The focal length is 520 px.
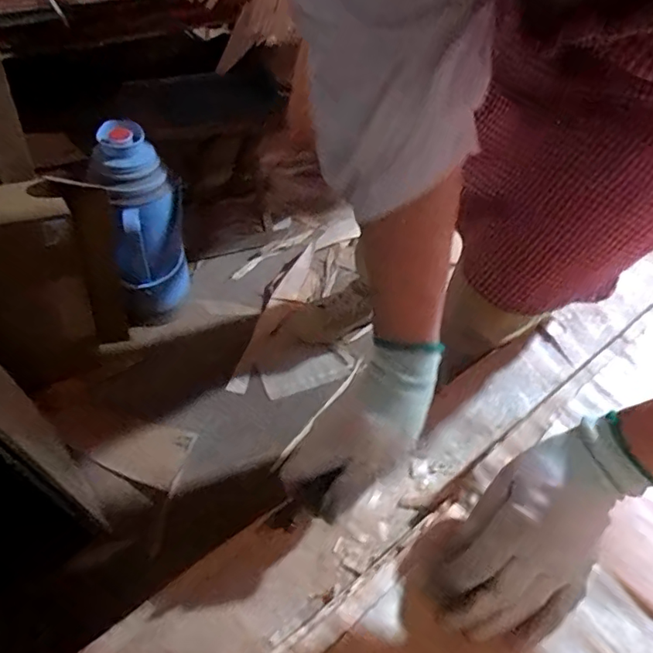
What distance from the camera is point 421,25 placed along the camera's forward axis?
0.921 feet

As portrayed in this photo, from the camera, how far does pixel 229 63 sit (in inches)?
51.86

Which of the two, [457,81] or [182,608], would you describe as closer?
[457,81]

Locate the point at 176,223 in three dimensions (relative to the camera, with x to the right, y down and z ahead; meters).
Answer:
(-0.285, -0.194, 0.975)

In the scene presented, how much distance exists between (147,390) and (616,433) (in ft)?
2.685

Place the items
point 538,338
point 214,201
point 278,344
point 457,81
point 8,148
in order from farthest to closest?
point 214,201, point 278,344, point 8,148, point 538,338, point 457,81

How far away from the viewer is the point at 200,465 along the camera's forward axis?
896 millimetres

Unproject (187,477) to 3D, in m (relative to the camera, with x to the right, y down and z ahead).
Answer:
(-0.237, 0.258, 0.878)

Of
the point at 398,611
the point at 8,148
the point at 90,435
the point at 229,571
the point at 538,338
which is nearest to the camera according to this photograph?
the point at 398,611

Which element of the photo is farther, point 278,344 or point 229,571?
point 278,344

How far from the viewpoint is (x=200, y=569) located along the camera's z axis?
0.398 metres

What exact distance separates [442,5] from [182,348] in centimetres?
86.2

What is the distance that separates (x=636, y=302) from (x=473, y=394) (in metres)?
0.418

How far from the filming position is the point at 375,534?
44.0 centimetres

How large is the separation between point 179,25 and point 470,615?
1.640 m

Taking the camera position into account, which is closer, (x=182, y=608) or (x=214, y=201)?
(x=182, y=608)

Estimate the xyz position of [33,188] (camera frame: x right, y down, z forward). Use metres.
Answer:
(-0.420, -0.198, 0.740)

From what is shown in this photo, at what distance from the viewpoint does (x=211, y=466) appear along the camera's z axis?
2.954ft

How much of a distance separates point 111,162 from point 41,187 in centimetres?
12.3

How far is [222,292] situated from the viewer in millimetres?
1158

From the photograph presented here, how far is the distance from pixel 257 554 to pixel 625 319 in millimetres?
665

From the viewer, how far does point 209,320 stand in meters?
1.098

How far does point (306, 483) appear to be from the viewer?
379 millimetres
